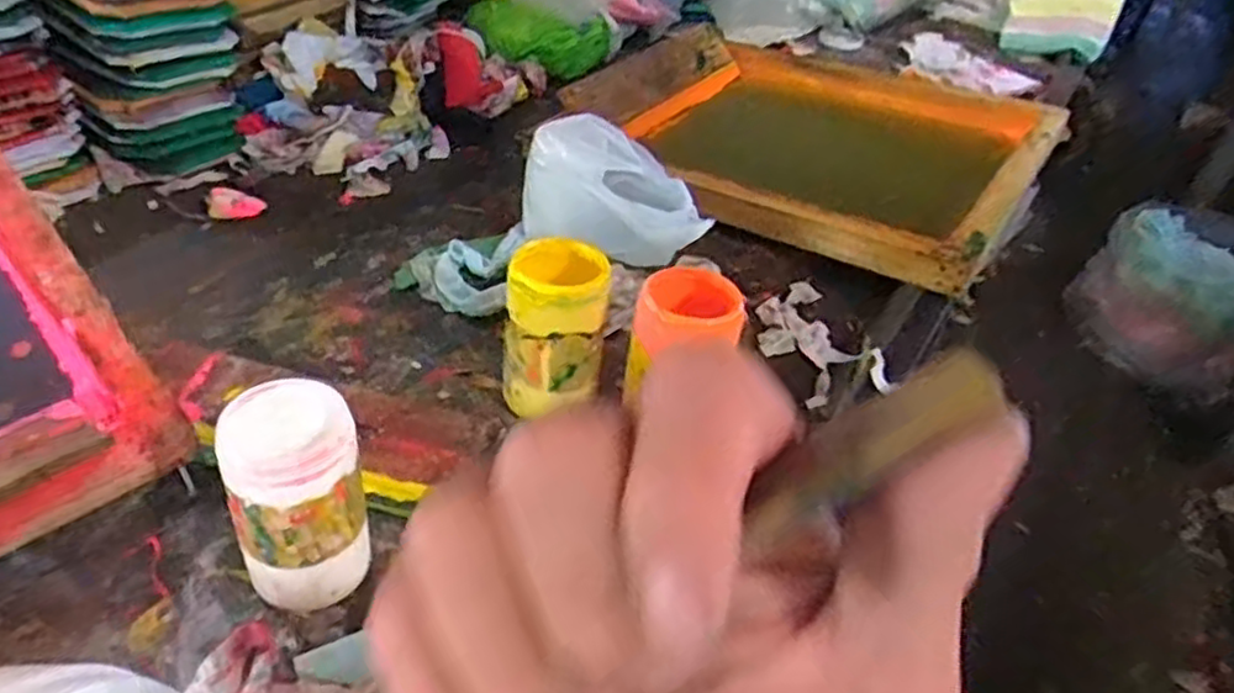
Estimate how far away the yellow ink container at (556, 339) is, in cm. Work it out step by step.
Edge pixels: (555, 237), (545, 413)
Actual size ~ 17.1 cm
Size in the image = sqrt((555 - 545)**2 + (413 - 237)**2) = 176 px
Focal length ~ 820 px
Depth = focal length * actual size / size in the image = 820 * 17.1 / 176 = 79.7 cm
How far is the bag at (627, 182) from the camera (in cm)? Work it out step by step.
Edge pixels: (520, 223), (714, 223)
Actual size ~ 23.6 cm
Size in the image = 714 - 520 = 194 px
Depth = focal length * actual size / size in the image = 820 * 23.6 / 194 = 99.8 cm
